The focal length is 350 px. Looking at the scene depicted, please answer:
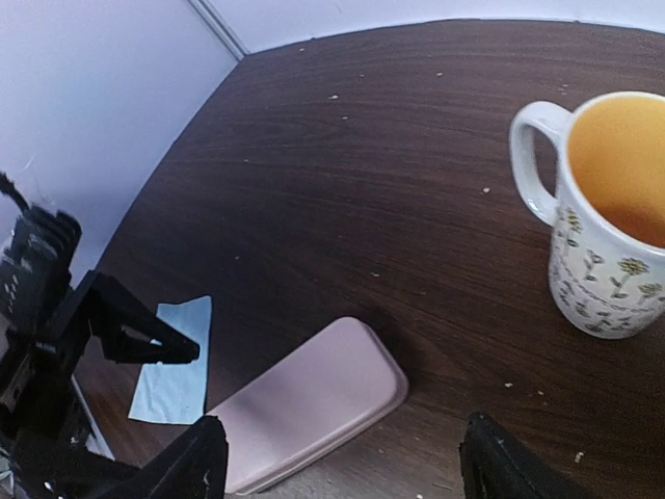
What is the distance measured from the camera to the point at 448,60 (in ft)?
1.206

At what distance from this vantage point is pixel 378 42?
45.9 cm

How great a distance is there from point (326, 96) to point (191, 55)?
428 mm

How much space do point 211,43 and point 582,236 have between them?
2.678 ft

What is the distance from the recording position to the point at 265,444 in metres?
0.215

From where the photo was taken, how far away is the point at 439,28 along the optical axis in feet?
1.357

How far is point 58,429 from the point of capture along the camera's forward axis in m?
0.135

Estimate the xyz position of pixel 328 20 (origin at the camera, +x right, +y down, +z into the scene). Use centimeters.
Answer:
(-1.6, -40.6, 54.2)

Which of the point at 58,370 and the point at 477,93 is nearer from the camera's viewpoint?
the point at 58,370

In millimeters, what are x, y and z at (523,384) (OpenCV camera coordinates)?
(115, 85, 187)

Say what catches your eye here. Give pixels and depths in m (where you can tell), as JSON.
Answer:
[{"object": "light blue cloth", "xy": [171, 370]}, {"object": "mug", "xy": [608, 218]}, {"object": "table", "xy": [344, 176], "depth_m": 0.346}]

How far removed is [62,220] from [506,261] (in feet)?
0.855

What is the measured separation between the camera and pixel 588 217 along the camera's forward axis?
0.352 feet

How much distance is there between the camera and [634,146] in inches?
5.06

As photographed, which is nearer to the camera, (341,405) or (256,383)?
(341,405)

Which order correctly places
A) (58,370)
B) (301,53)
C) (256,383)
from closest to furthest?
(58,370) < (256,383) < (301,53)

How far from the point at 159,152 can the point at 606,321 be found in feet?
2.485

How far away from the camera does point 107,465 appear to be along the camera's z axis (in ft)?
0.374
